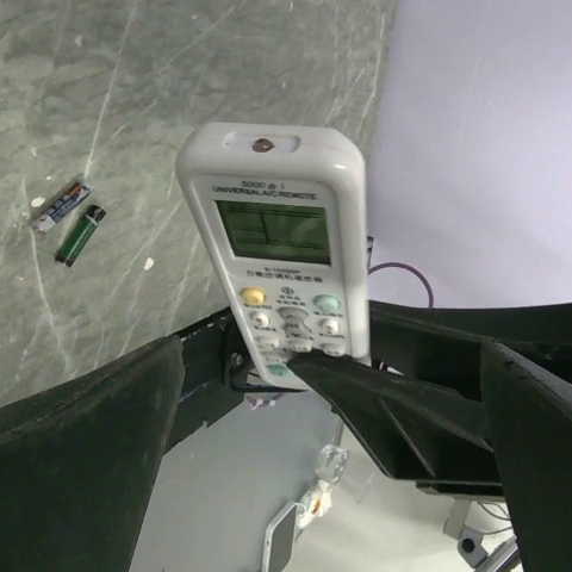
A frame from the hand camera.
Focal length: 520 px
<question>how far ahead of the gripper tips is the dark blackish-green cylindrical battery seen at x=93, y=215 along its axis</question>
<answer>About 16.1 cm</answer>
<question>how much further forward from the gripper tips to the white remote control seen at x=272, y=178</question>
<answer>About 1.8 cm</answer>
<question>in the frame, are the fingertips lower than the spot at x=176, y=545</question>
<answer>No</answer>
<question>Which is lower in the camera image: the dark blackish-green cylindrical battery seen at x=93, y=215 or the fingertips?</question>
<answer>The fingertips</answer>
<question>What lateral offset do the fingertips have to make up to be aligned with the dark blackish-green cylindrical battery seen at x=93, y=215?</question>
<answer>16.0 cm to the left</answer>
